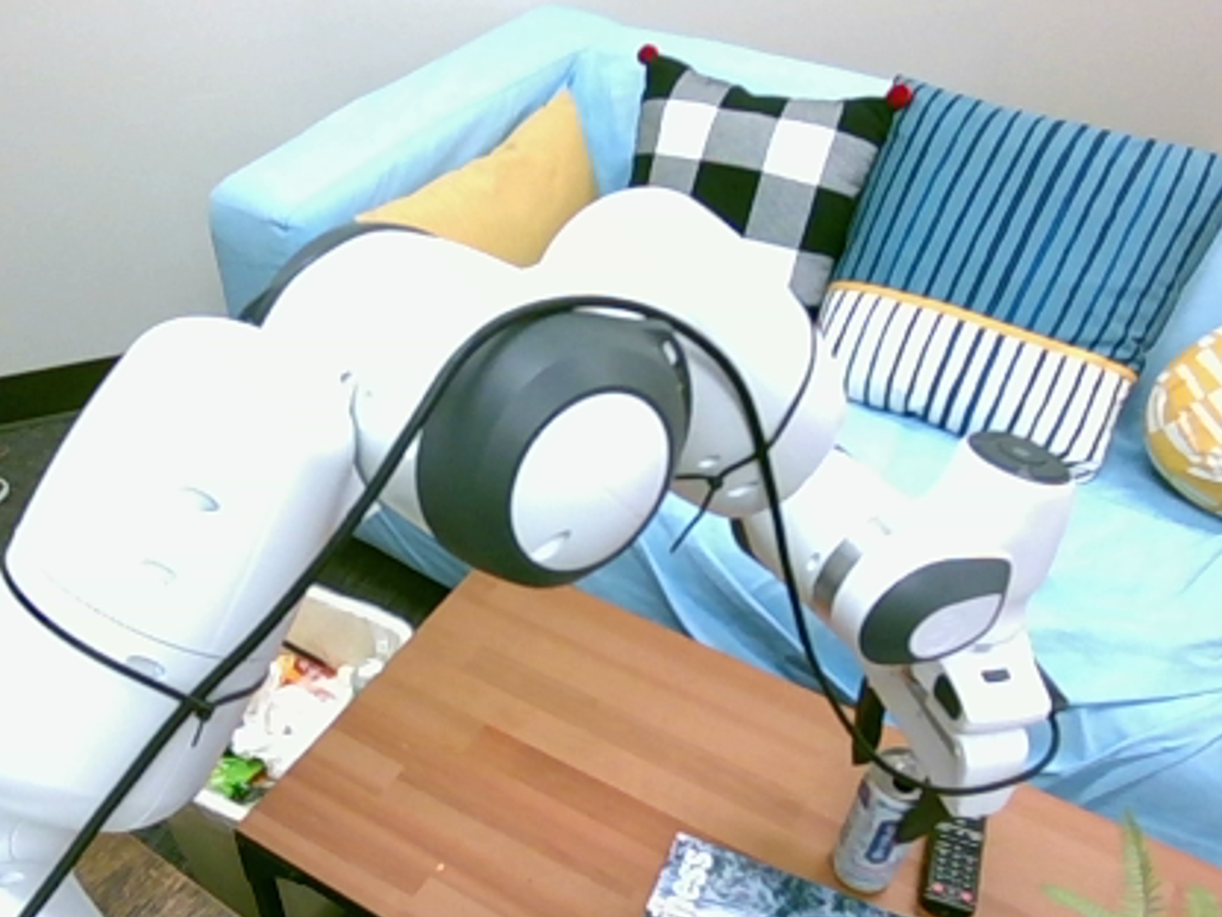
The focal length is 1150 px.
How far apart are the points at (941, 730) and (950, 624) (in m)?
0.150
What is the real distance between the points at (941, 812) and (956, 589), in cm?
26.3
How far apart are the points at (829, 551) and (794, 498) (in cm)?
18.5
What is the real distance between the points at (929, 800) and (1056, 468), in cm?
28.0
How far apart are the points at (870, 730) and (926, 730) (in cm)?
11.0
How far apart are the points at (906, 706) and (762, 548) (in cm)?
20.2
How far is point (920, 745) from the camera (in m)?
0.862
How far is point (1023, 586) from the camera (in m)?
0.752
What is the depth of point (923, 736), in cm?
85.7
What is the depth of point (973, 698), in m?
0.777
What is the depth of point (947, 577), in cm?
69.7
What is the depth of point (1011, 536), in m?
0.719
